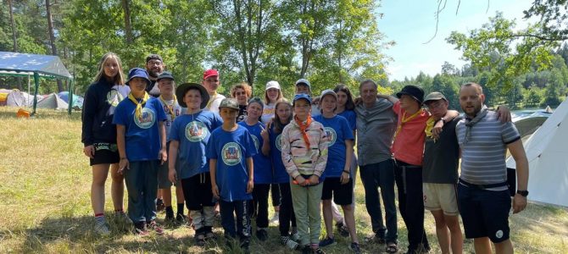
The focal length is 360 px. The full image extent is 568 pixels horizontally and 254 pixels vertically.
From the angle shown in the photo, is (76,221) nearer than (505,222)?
No

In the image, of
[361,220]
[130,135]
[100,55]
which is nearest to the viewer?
[130,135]

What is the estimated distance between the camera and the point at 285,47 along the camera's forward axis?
63.4ft

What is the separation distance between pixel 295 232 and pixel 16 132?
372 inches

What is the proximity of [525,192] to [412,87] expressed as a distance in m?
1.46

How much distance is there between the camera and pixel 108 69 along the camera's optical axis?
151 inches

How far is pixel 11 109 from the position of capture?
17125 millimetres

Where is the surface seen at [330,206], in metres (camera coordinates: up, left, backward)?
(-0.90, -0.52, -4.04)

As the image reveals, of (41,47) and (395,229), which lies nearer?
(395,229)

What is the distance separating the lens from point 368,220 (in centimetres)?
552

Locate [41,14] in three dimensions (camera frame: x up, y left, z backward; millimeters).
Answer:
(11940, 25817, -37906)

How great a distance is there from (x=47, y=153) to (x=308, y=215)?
703 cm

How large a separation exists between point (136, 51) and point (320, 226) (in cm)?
1429

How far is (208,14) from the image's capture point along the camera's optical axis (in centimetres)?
1891

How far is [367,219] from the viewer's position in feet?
18.2

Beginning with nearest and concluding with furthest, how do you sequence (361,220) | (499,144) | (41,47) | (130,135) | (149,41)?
(499,144)
(130,135)
(361,220)
(149,41)
(41,47)

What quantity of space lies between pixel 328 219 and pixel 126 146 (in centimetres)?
236

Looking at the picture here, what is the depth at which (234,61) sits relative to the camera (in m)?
19.2

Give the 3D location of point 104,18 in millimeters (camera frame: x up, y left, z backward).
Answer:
(5083, 8367, -16641)

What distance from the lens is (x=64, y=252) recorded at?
336cm

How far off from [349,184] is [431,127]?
109 cm

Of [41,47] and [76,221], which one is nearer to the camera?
[76,221]

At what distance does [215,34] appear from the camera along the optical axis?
1889cm
